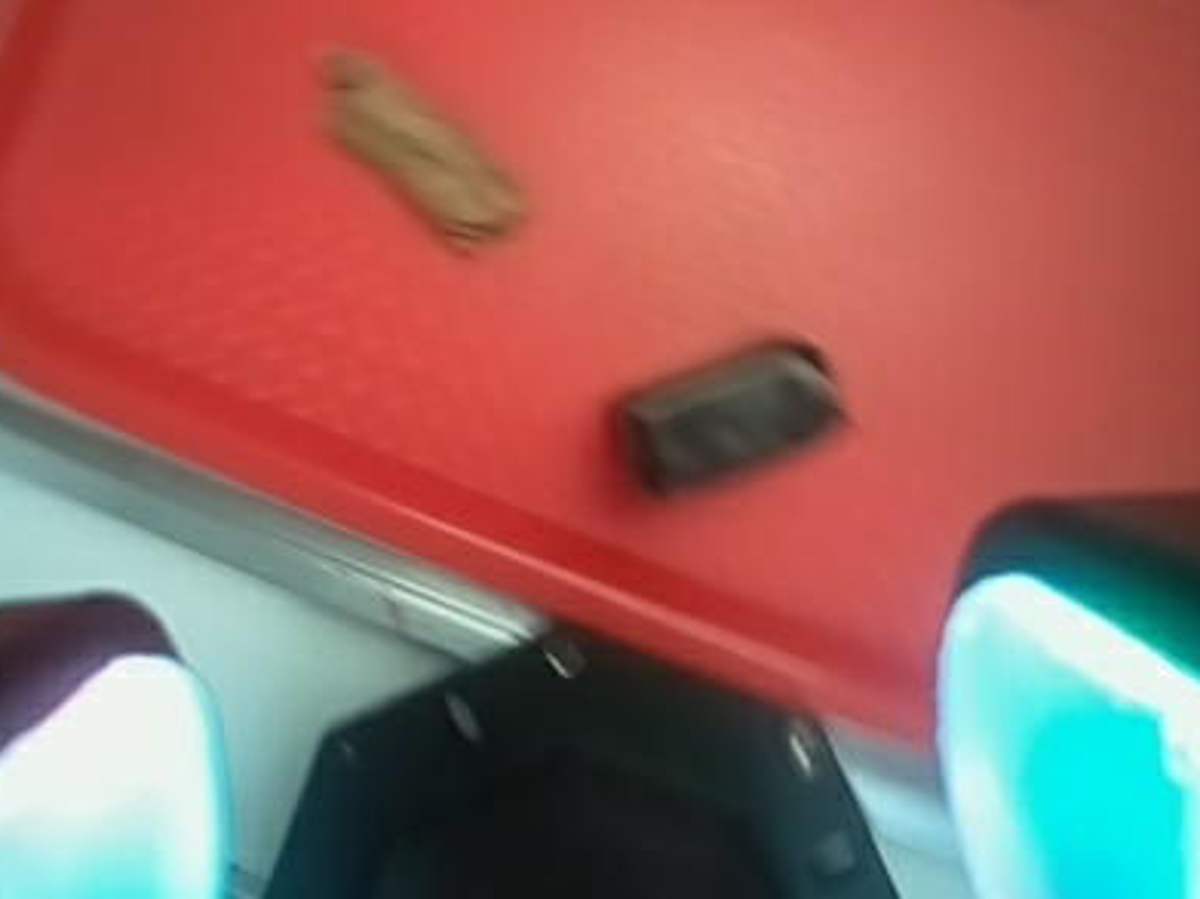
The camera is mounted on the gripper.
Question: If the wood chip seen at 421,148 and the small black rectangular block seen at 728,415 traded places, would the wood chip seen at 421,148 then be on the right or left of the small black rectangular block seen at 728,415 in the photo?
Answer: right

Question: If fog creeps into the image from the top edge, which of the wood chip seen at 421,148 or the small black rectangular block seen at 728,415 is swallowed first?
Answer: the wood chip

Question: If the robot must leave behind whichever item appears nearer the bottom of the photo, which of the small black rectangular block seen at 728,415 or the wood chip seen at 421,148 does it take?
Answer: the wood chip

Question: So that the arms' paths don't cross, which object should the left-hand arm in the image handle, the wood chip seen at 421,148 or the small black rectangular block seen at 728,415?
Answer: the wood chip

